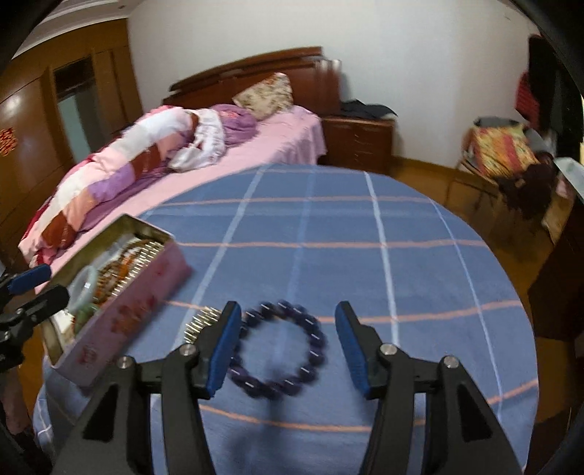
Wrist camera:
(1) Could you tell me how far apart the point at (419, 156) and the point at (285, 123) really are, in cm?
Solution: That's roughly 121.9 centimetres.
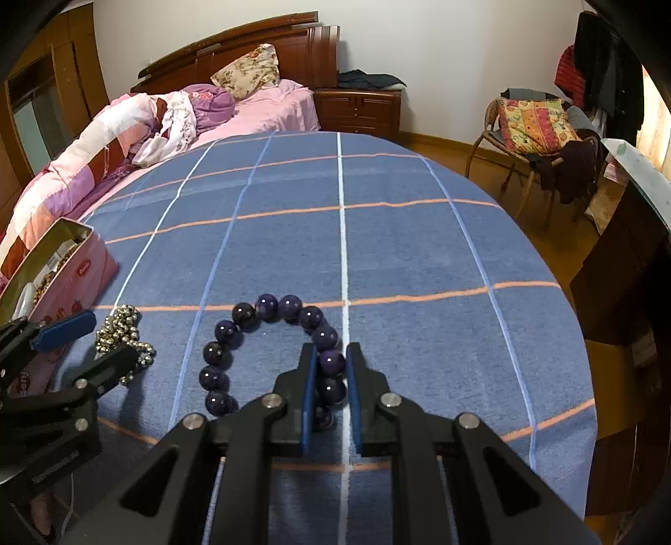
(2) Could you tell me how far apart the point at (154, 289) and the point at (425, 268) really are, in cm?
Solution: That's roughly 19.6 centimetres.
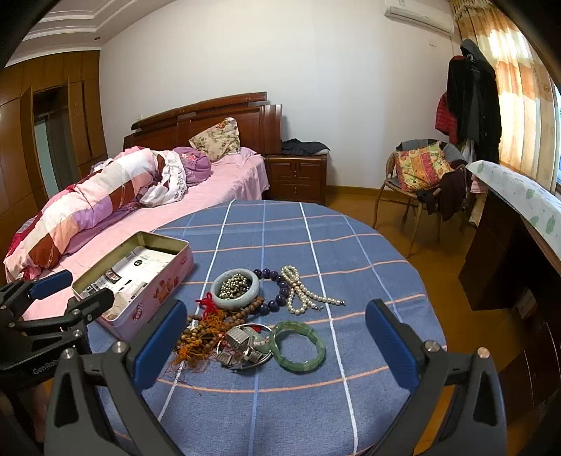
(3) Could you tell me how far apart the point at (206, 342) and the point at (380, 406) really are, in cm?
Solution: That's roughly 20.9 centimetres.
